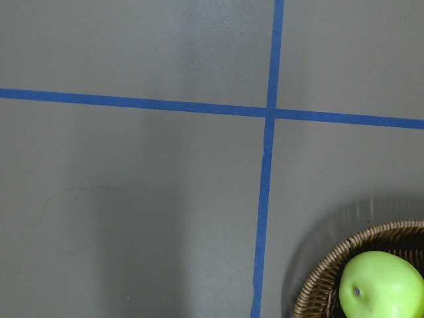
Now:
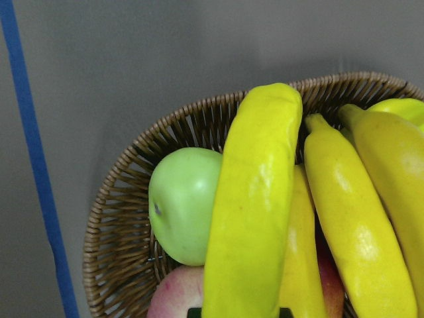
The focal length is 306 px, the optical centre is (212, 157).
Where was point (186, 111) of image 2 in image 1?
[392, 226]
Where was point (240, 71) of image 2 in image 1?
[423, 194]
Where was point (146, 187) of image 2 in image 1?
[338, 268]
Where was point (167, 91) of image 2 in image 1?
[364, 196]
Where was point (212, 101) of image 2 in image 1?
[413, 223]
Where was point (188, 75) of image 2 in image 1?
[382, 189]
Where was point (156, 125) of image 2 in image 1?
[368, 231]
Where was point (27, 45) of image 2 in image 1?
[278, 145]
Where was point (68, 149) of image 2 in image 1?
[283, 221]
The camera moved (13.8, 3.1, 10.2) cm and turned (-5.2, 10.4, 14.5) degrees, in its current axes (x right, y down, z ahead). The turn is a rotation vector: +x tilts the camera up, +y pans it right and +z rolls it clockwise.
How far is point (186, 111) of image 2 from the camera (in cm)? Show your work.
Match in image 1: (392, 226)
Lens distortion: small
With the camera's turn undone = (392, 226) rotated by (5.2, -10.4, -14.5) degrees = (330, 157)
Disparity in x = 330 - 186 = 144 px
Pixels from centre = 330 - 212 = 118 px
Depth = (focal length · move right - pixels from centre · move ahead) / disparity = (306 · 13.8 - 118 · 10.2) / 144 = (4222.8 - 1203.6) / 144 = 3019.2 / 144 = 21.0 cm
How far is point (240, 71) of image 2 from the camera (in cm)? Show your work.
Match in image 1: (423, 194)
Lens distortion: small
With the camera's turn undone = (423, 194) rotated by (5.2, -10.4, -14.5) degrees = (349, 122)
Disparity in x = 349 - 240 = 109 px
Pixels from centre = 349 - 212 = 137 px
Depth = (focal length · move right - pixels from centre · move ahead) / disparity = (306 · 13.8 - 137 · 10.2) / 109 = (4222.8 - 1397.4) / 109 = 2825.4 / 109 = 25.9 cm
